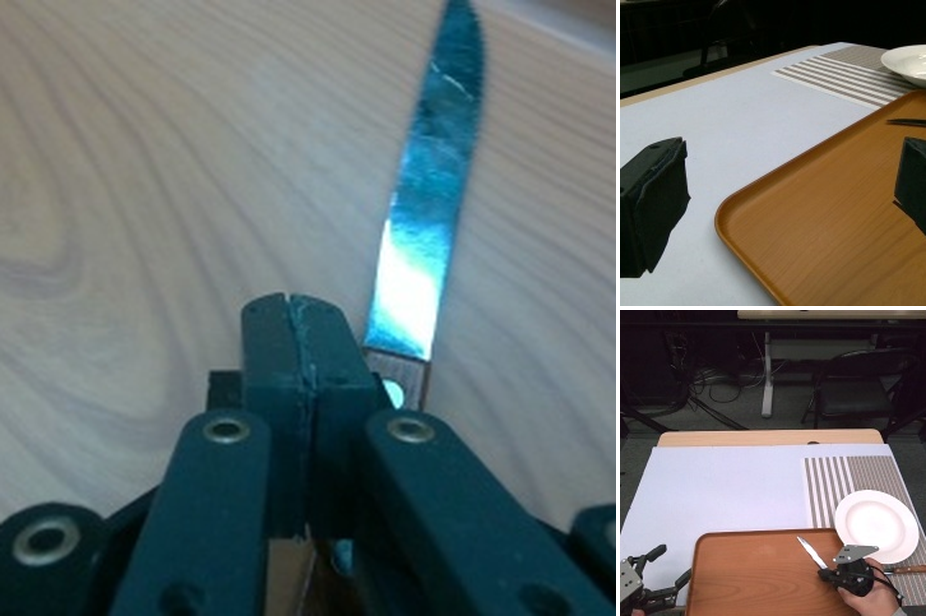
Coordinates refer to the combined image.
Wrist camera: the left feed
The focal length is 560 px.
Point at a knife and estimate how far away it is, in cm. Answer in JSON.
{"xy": [427, 193], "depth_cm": 12.7}
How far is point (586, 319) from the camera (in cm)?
11.0
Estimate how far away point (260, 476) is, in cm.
6.2
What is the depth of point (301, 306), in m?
0.095
